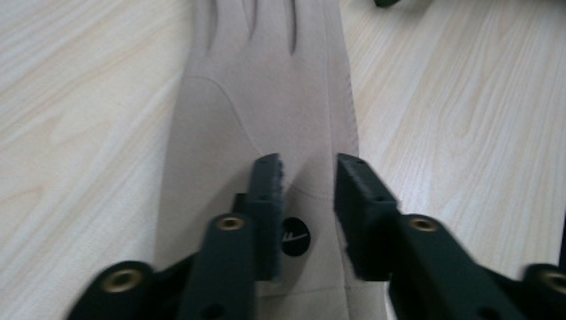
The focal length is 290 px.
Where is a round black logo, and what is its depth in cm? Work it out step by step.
Position in the image: (295, 236)
Edge pixels: (296, 218), (296, 256)
Apparent span = 256 - 218 = 38 px
Physical span ≈ 1.7 cm
Distance = focal length · physical span / apparent span = 290 · 1.7 / 38 = 13.0 cm
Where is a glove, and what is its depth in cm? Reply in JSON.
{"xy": [267, 86], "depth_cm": 16.8}
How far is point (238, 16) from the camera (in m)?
0.183
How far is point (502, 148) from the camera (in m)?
0.179
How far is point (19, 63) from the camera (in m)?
0.154
